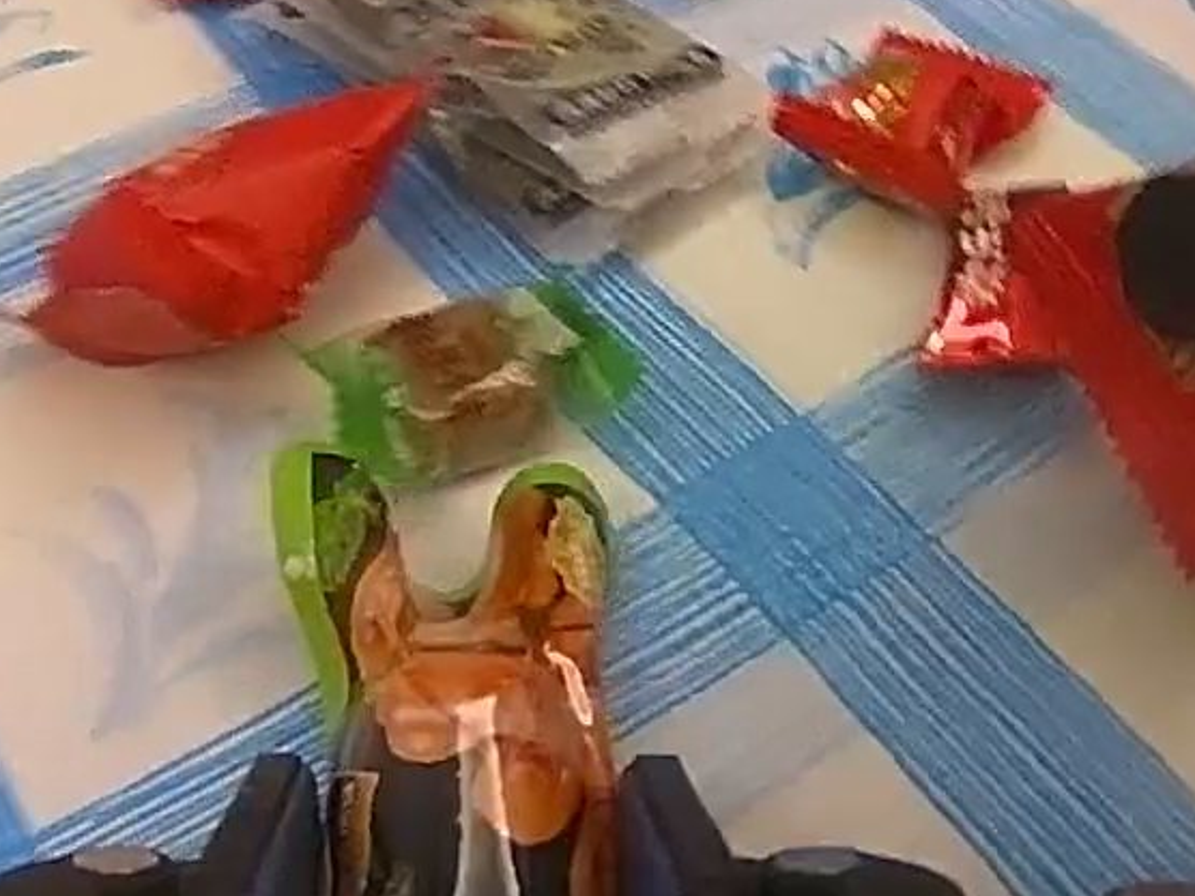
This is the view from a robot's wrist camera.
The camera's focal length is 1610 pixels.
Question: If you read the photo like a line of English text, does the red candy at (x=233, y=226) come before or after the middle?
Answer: before

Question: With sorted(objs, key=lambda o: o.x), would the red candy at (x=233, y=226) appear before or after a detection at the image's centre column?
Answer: before

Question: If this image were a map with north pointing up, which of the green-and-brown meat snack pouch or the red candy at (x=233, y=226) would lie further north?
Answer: the red candy

